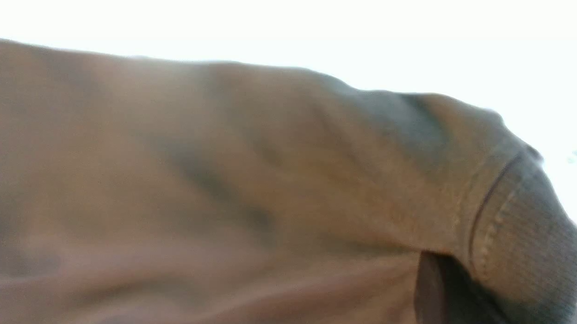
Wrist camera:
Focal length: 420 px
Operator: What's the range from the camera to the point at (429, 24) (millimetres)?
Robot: 246
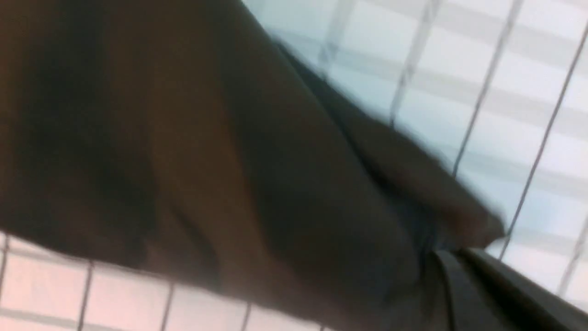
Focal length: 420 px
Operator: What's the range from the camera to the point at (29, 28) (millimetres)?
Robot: 217
